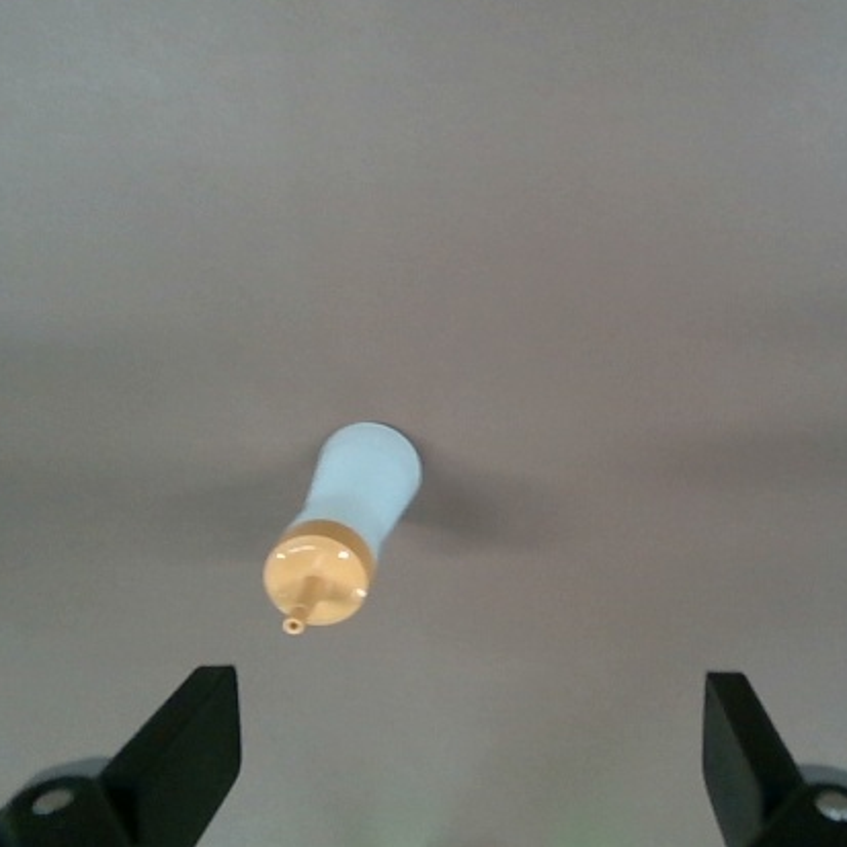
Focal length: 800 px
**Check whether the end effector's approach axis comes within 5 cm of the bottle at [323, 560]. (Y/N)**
N

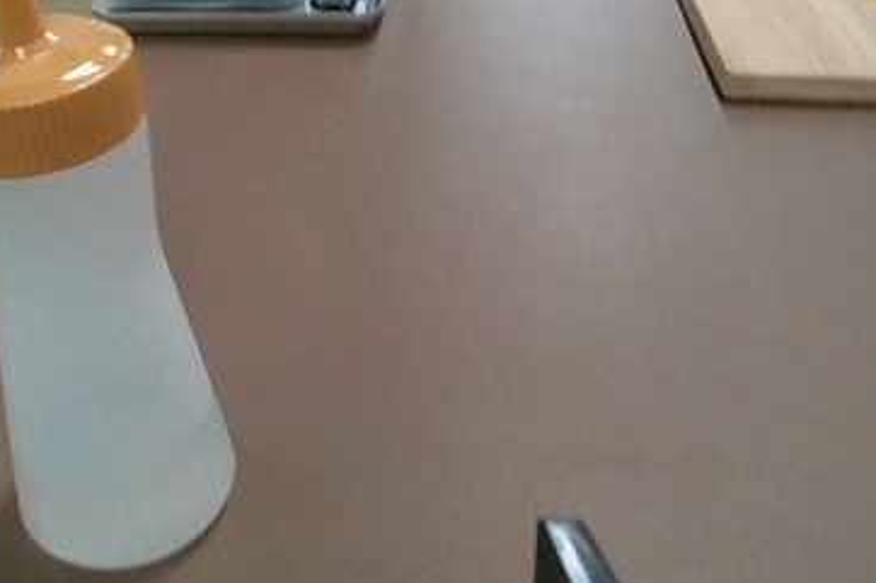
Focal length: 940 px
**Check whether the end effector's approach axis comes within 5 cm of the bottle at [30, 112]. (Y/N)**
N

